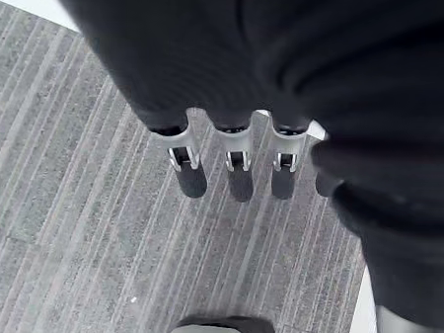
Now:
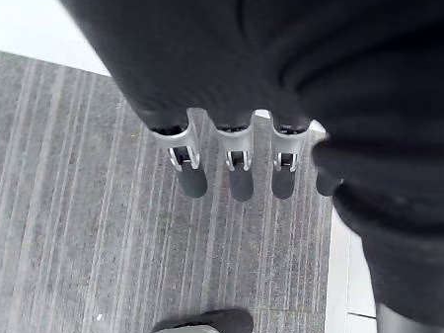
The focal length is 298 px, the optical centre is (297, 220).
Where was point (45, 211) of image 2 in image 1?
[106, 192]
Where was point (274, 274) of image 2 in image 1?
[304, 293]
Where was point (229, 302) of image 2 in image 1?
[255, 311]
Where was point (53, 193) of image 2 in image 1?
[118, 175]
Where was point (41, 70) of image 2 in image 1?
hidden
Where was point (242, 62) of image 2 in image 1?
on the gripper
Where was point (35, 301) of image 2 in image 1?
[79, 272]
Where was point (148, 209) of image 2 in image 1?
[198, 208]
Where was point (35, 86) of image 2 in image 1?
hidden
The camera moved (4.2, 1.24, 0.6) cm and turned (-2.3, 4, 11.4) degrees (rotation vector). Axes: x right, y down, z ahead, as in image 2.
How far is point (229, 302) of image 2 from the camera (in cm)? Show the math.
Same point in image 1: (255, 311)
Lens distortion: small
Corrected for the turn = (255, 311) rotated by (2.3, -4, -11.4) degrees = (252, 308)
Shift in x = 252 − 229 = 23 px
Pixels from centre = 252 − 297 = -45 px
Depth = (focal length × move right − pixels from centre × move ahead) / shift = (298 × 4.2 − (-45) × 0.6) / 23 = (1251.6 − (-27)) / 23 = 1278.6 / 23 = 55.6 cm
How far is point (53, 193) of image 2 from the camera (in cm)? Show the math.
Same point in image 1: (118, 175)
Lens distortion: small
Corrected for the turn = (118, 175) rotated by (2.3, -4, -11.4) degrees = (81, 201)
Shift in x = 81 − 53 = 28 px
Pixels from centre = 81 − 297 = -216 px
Depth = (focal length × move right − pixels from centre × move ahead) / shift = (298 × 4.2 − (-216) × 0.6) / 28 = (1251.6 − (-129.6)) / 28 = 1381.2 / 28 = 49.3 cm
